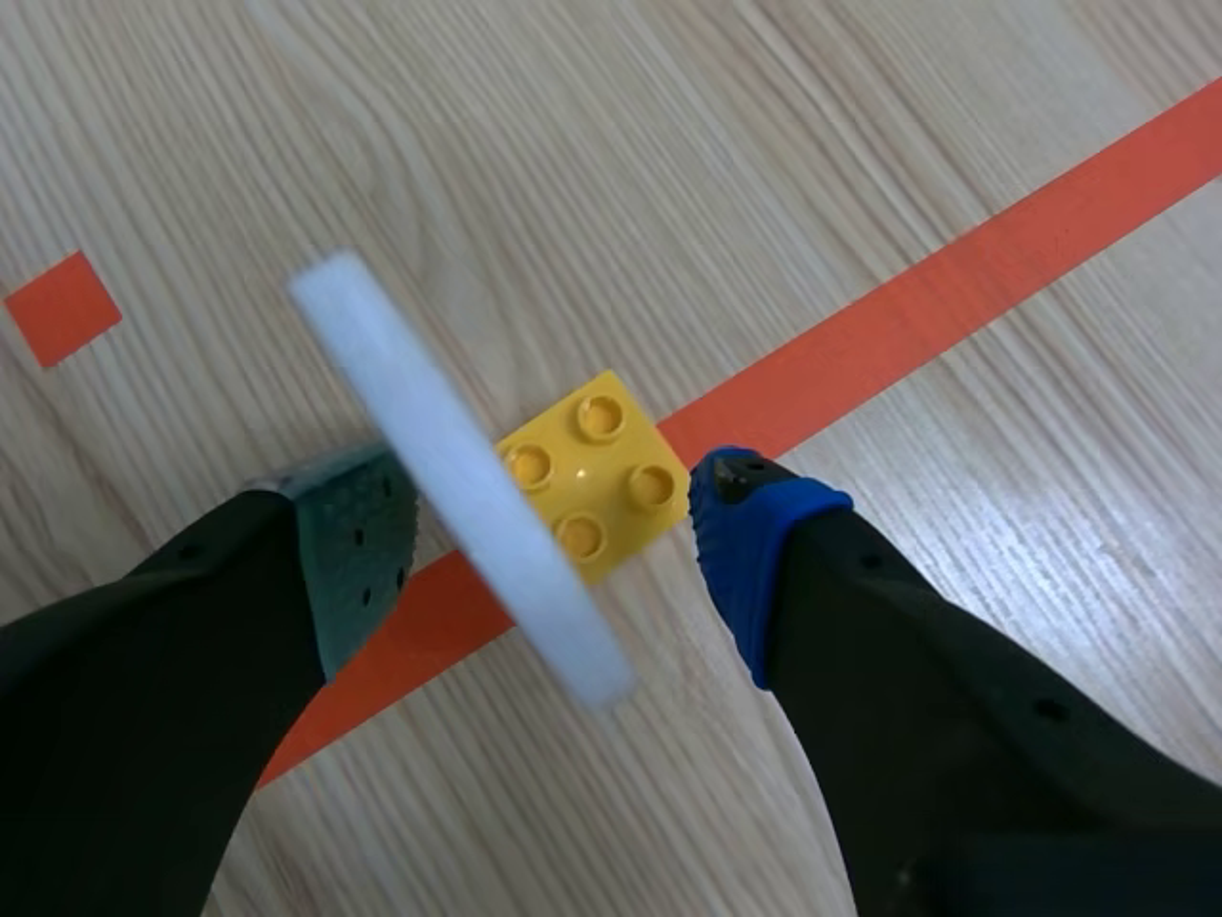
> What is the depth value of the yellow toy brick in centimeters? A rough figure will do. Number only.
14
